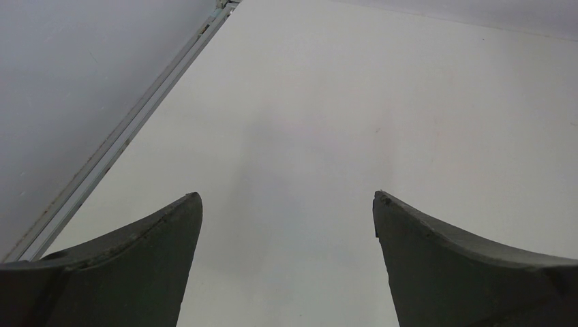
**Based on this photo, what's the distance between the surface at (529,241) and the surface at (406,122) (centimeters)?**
about 15.4 centimeters

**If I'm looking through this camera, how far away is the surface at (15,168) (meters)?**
about 0.261 meters

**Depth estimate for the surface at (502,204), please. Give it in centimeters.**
about 26.4 centimeters

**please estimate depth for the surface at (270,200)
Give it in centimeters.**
about 26.4 centimeters

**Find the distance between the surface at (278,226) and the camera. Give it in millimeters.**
about 250 millimeters

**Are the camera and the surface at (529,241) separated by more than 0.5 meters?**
no

